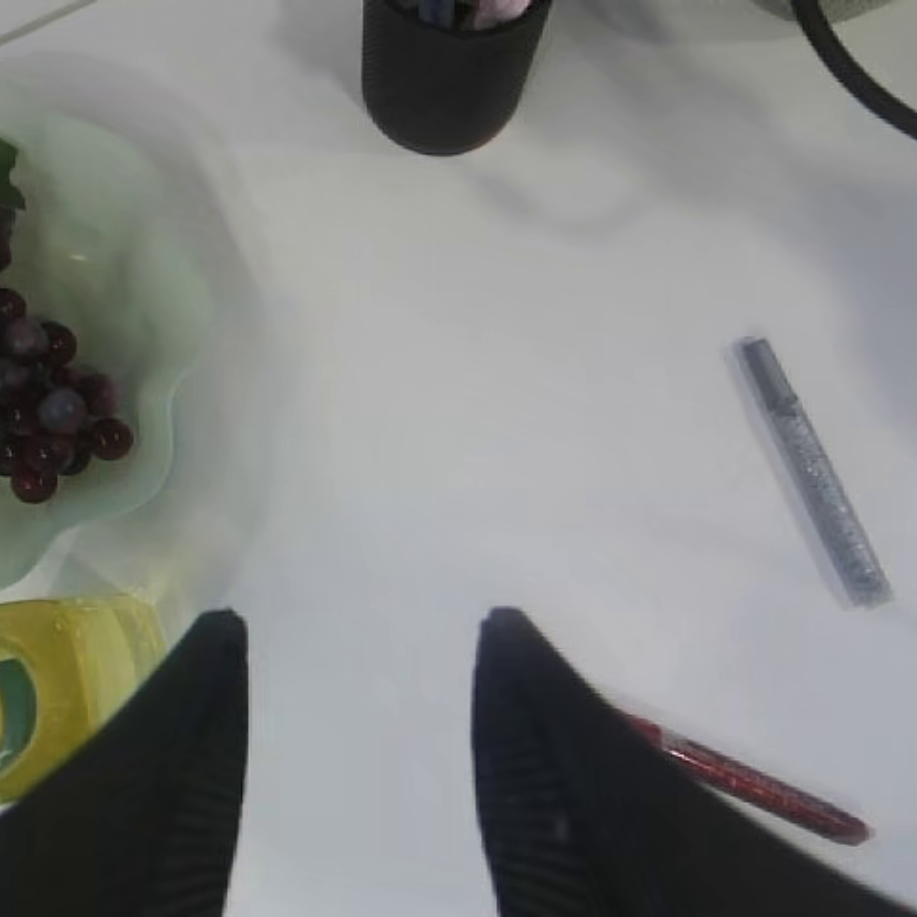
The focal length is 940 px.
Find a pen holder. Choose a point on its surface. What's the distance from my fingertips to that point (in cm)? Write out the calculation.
Where the fingertips would meet: pixel (360, 674), depth ≈ 12.0 cm
Pen holder: pixel (442, 86), depth ≈ 40.8 cm
Ahead = object depth - fingertip depth = 40.8 - 12.0 = 28.8 cm
Right of the fingertips ≈ 4.1 cm
Down from the fingertips ≈ -17.9 cm
Total distance = √(ahead² + right² + down²) = √(28.8² + 4.1² + (-17.9)²) = 34.2 cm
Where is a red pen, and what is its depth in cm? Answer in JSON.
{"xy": [734, 778], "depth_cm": 40.8}
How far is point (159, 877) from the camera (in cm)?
7.2
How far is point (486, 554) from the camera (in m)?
0.43
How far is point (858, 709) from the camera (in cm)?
42.0
